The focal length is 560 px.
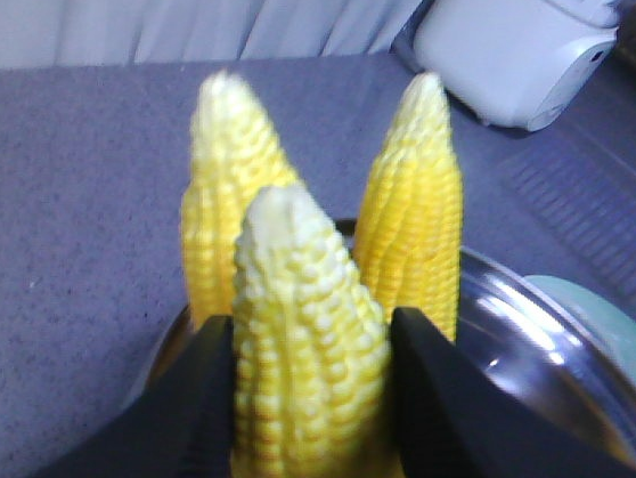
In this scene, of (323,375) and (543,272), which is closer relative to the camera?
(323,375)

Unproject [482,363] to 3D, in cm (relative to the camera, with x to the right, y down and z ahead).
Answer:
(8.4, 6.3, 29.6)

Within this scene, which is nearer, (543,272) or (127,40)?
(127,40)

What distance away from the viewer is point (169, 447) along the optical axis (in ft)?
0.23

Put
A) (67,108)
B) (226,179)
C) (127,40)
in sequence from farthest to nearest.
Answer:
(127,40) > (67,108) > (226,179)

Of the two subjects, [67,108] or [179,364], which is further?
[67,108]

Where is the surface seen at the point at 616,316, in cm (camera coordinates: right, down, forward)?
(26.4, 6.8, 51.3)

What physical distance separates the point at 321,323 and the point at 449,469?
0.03m

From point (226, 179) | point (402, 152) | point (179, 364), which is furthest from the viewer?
point (402, 152)

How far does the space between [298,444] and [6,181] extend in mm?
343

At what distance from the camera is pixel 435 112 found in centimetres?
22.5

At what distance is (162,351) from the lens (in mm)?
195

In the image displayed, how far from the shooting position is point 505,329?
28.7 centimetres

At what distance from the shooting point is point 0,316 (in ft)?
1.01

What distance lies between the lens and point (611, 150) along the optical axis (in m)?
0.88

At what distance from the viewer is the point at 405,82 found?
74.2cm

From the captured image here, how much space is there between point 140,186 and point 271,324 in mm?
345

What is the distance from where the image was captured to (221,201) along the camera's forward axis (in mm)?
146

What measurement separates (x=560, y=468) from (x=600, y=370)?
23.6cm

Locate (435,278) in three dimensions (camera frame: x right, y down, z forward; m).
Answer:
(0.048, 0.016, 0.230)

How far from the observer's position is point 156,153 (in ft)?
1.48

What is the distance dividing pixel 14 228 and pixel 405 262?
0.25m

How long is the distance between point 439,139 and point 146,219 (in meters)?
0.24
